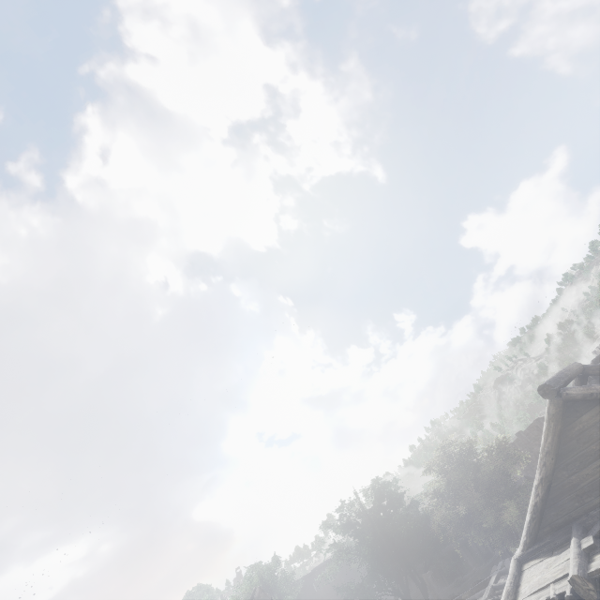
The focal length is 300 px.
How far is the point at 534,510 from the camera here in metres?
8.76

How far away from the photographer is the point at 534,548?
868cm

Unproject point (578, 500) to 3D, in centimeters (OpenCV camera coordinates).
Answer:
(762, 547, 820)

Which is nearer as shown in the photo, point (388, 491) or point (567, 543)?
point (567, 543)

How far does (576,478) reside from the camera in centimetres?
827

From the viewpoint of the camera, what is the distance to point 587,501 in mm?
8070

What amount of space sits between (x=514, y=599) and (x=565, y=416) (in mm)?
4898

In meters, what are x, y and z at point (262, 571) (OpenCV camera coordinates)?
(-4.09, 30.00, 33.16)

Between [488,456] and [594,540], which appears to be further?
[488,456]

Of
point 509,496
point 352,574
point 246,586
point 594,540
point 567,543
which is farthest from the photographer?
point 352,574

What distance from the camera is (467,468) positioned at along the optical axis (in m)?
25.3

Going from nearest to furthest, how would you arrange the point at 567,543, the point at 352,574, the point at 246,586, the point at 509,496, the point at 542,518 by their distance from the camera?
the point at 567,543
the point at 542,518
the point at 509,496
the point at 246,586
the point at 352,574

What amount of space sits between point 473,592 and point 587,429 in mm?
17766

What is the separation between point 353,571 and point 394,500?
57834 millimetres

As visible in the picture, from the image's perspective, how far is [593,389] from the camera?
8.03 meters

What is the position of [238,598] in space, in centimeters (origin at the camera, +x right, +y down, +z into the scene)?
(-639, 3109, 3123)

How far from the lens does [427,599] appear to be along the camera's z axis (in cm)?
2508

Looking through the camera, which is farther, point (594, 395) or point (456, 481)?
point (456, 481)

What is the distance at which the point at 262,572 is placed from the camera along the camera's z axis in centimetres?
3316

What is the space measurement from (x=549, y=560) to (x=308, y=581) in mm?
39584

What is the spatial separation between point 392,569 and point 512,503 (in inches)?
526

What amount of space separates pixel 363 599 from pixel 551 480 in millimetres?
26870

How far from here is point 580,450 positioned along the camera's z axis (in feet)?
27.0
